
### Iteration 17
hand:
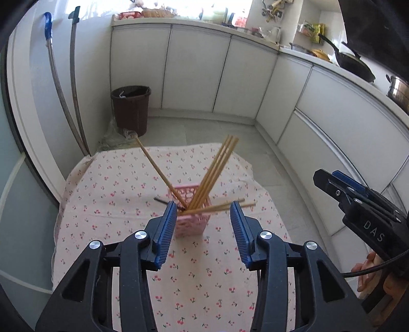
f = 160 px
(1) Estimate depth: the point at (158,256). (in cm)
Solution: The camera is 6.7 cm from the point at (158,256).
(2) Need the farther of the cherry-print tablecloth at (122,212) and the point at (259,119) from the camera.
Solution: My answer is the point at (259,119).
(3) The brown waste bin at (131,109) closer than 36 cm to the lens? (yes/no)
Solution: No
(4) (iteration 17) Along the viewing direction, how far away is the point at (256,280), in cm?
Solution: That's 27.2 cm.

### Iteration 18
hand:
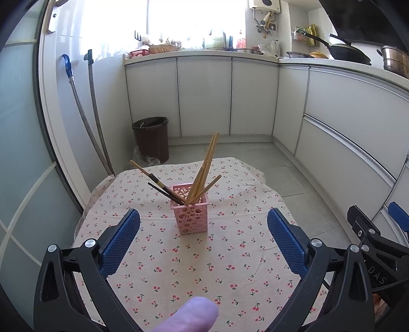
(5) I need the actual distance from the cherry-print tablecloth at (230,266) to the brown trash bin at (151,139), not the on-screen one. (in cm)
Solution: That's roughly 87.8 cm.

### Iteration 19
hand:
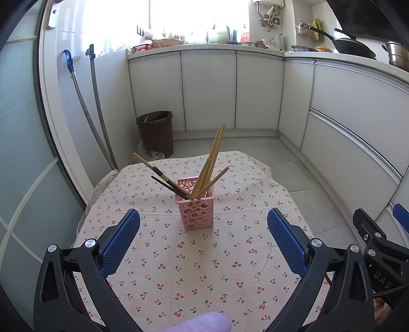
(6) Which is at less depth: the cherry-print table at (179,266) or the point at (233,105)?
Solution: It looks like the cherry-print table at (179,266) is nearer.
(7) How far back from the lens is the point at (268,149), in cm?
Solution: Roughly 117.5 cm.
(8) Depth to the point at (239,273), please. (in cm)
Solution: Roughly 25.1 cm.
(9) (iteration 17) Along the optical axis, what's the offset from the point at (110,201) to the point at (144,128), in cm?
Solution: Looks like 63.1 cm.
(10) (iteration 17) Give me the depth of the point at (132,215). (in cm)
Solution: Around 33.7 cm.
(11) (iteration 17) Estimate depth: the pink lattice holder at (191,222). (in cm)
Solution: Somewhere near 28.9 cm.
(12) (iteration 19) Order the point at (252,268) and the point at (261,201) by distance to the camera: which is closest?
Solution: The point at (252,268) is closest.
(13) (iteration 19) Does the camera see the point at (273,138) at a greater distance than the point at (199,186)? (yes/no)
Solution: Yes
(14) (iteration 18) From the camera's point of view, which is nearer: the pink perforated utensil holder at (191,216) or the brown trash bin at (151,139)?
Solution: The closer one is the pink perforated utensil holder.
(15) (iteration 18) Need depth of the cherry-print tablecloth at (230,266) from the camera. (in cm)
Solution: Roughly 27.8 cm.
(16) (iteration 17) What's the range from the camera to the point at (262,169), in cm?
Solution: The depth is 96.6 cm.
